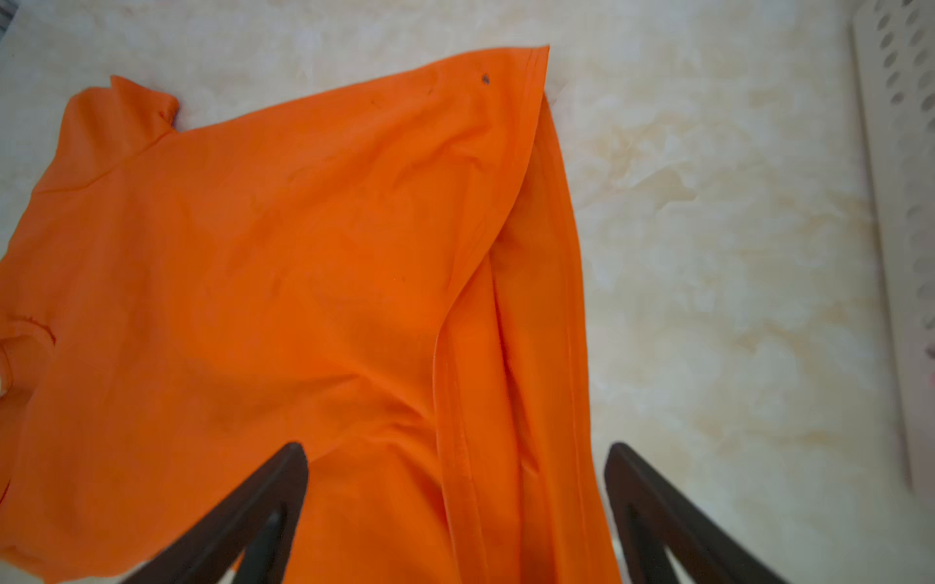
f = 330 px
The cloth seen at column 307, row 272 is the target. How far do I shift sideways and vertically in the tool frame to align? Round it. 13 centimetres left, then 3 centimetres down.
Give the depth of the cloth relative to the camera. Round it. 27 centimetres.
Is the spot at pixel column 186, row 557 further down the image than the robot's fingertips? Yes.
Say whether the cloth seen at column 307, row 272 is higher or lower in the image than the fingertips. Higher.
